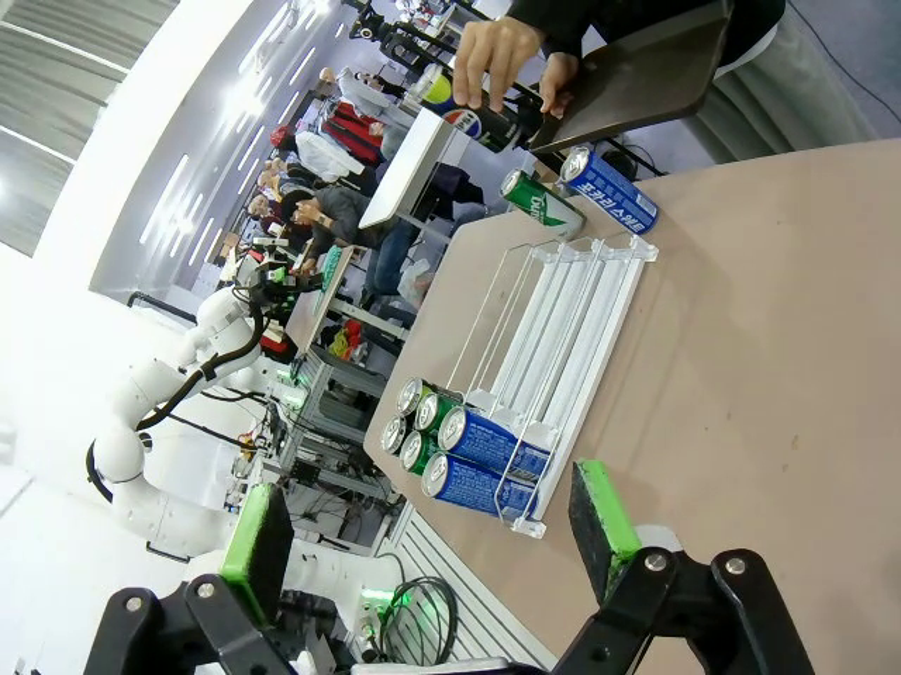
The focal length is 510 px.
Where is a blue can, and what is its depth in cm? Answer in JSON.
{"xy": [452, 478], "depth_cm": 53.7}
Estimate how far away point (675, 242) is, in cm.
56.8
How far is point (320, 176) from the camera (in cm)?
393.0
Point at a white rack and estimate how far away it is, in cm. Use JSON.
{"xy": [539, 355], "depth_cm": 71.4}
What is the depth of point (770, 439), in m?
0.37
